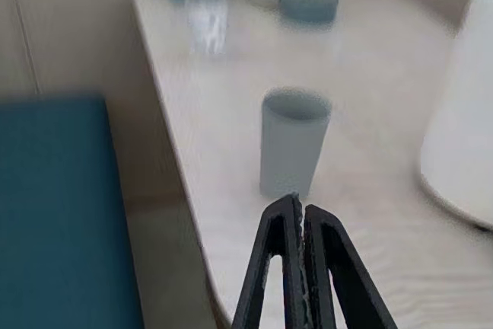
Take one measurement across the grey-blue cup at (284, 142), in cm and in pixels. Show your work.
Physical span ~ 6.7 cm
Opposite edges: (261, 141), (322, 144)
Span in the image = sqrt((322 - 261)**2 + (144 - 141)**2) = 61 px
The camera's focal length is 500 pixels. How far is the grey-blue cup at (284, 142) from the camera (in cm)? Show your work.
Distance from the camera = focal length * physical span / span in the image = 500 * 6.7 / 61 = 54.9 cm
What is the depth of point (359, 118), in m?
0.74
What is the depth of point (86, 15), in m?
1.24
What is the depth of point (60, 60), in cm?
129.0
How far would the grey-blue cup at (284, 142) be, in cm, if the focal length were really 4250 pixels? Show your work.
Distance from the camera = focal length * physical span / span in the image = 4250 * 6.7 / 61 = 466.8 cm
